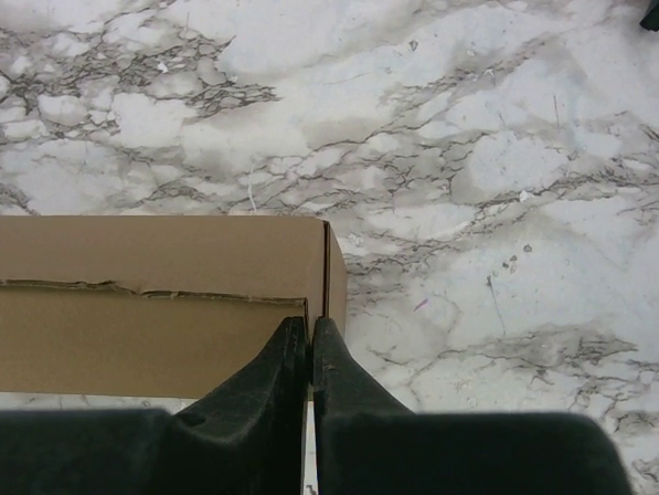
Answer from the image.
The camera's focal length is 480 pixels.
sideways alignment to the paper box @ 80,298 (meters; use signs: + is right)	-0.08
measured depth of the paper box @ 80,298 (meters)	0.16
